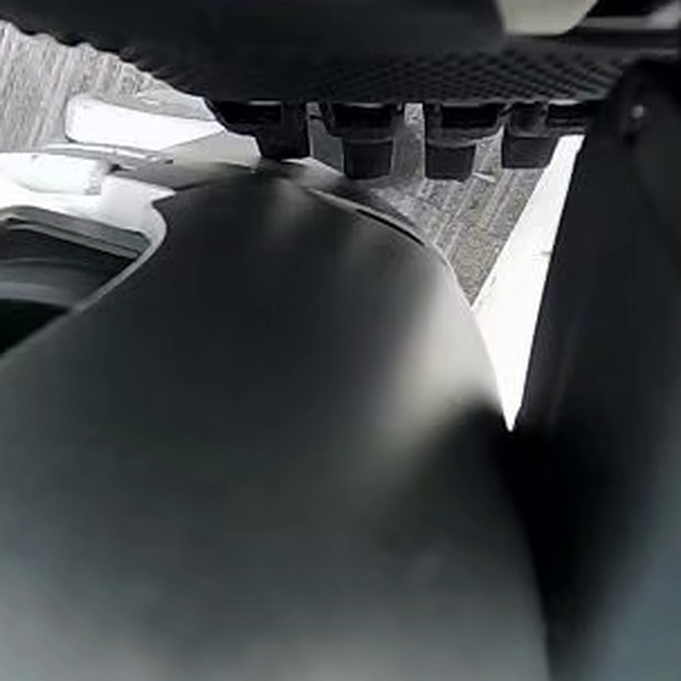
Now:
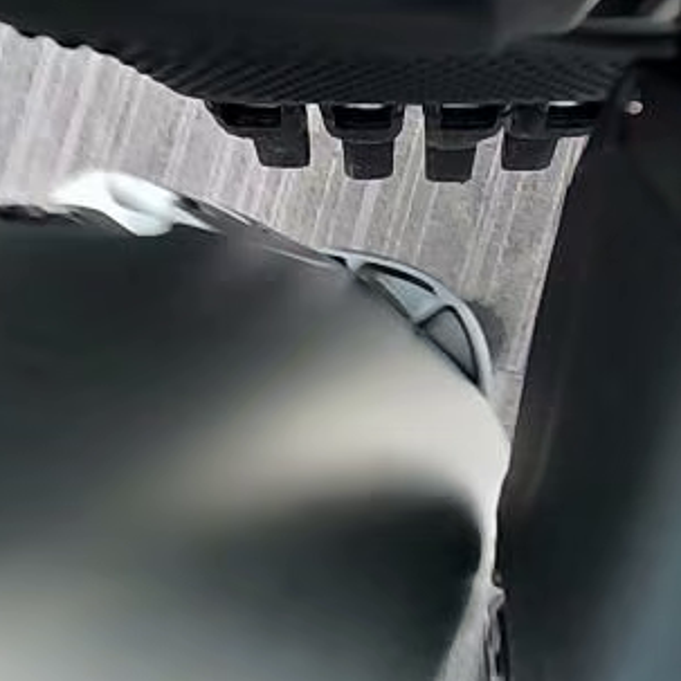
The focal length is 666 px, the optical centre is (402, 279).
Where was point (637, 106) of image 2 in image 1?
on the gripper
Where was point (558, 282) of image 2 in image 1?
on the gripper
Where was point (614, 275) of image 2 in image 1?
on the gripper
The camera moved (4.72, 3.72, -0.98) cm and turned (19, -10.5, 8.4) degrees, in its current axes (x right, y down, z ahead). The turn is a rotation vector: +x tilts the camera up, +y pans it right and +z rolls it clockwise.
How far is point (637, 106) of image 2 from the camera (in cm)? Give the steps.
Same point in image 1: it moves with the camera, so can't triangulate
Depth by eye ≈ 5.5 cm
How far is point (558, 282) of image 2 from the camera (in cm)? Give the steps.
Same point in image 1: it moves with the camera, so can't triangulate
Depth by eye ≈ 6.8 cm
